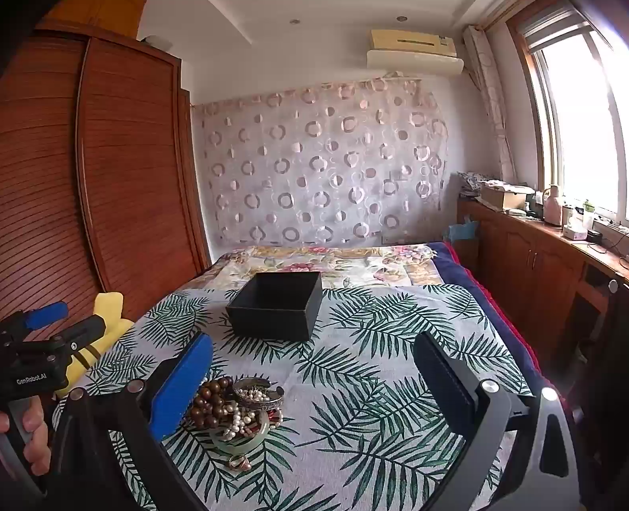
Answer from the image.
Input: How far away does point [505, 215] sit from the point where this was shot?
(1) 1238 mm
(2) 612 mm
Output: (1)
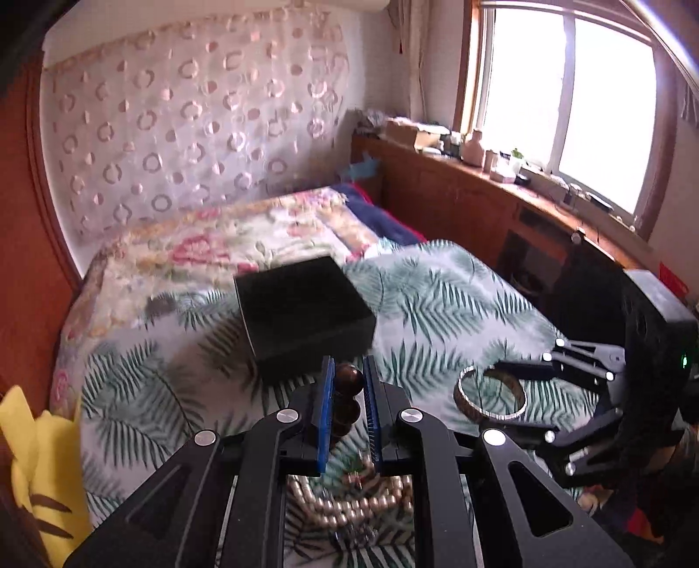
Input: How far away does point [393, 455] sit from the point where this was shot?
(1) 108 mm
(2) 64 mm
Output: (2)
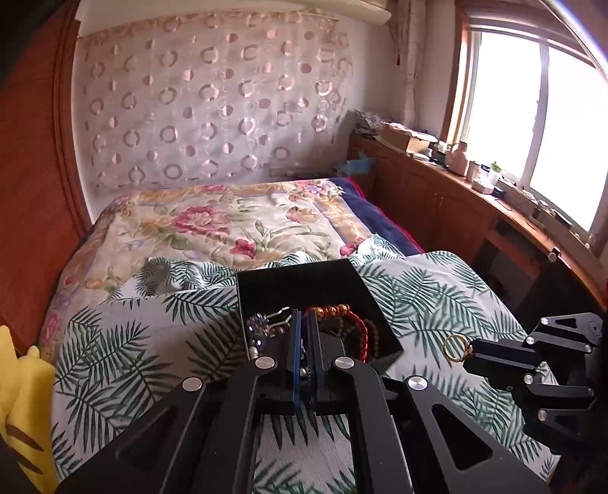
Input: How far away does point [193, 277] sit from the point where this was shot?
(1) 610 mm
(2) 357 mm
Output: (1)
